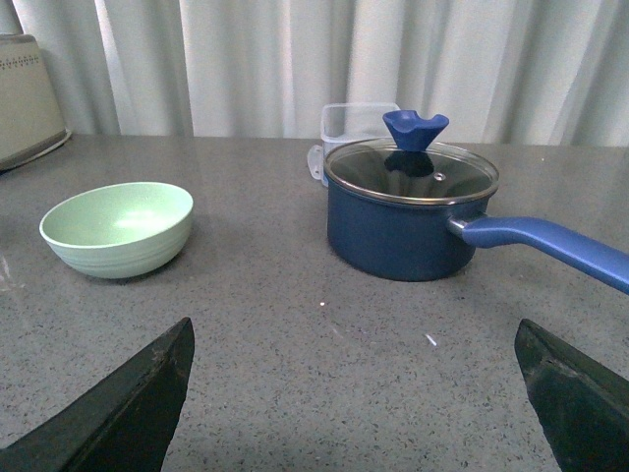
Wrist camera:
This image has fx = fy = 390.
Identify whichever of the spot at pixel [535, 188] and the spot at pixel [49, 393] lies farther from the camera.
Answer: the spot at pixel [535, 188]
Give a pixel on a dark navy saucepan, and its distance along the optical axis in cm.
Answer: [409, 221], 33.6 cm
